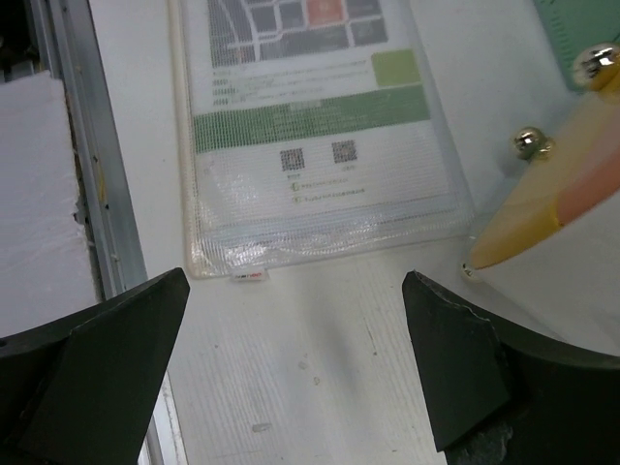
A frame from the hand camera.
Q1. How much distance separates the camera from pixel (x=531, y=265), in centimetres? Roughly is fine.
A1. 16 cm

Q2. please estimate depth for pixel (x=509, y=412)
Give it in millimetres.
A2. 73 mm

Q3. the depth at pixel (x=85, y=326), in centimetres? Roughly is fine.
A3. 9 cm

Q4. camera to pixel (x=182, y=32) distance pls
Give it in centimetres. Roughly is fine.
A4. 38 cm

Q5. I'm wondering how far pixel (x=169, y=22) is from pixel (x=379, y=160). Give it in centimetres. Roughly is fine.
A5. 26 cm

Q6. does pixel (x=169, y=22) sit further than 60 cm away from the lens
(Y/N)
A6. N

